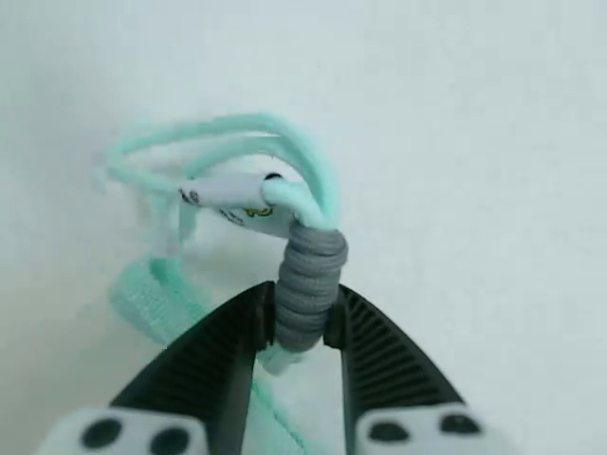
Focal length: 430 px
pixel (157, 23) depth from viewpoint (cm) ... 15.8
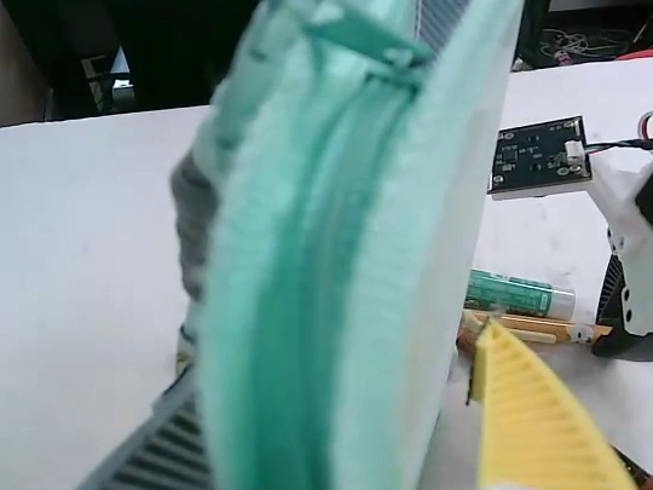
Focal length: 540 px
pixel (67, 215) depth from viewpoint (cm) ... 37.2
